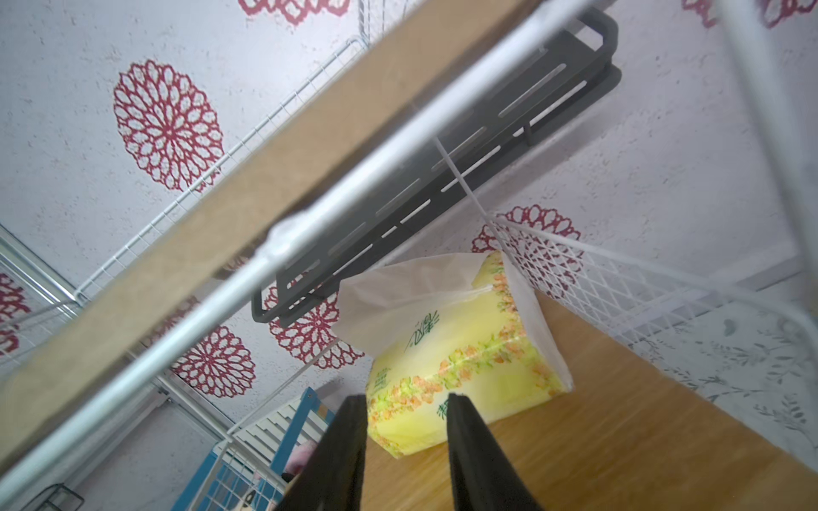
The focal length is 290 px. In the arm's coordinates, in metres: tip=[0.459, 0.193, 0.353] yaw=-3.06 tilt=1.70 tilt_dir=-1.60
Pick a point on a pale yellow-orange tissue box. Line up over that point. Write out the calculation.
Pale yellow-orange tissue box: at (444, 316)
Spot straight below the gripper: (407, 413)
Error right in the picture ≈ 0.009 m
Error up in the picture ≈ 0.095 m
Picture right, in the arm's axes = (cos(yaw), sin(yaw)) = (cos(-3.06), sin(-3.06)) = (-0.997, -0.082)
Picture up, in the arm's axes = (-sin(yaw), cos(yaw)) = (0.082, -0.997)
Move = error right · picture right + error up · picture up = 0.009 · (-0.997, -0.082) + 0.095 · (0.082, -0.997) = (-0.001, -0.095) m
Goal = tip + move = (0.459, 0.193) + (-0.001, -0.095) = (0.458, 0.098) m
Distance to move = √((-0.001)² + (-0.095)²) = 0.095 m
Lined up before moving (within 0.02 m)? 0.095 ≥ 0.02, so no
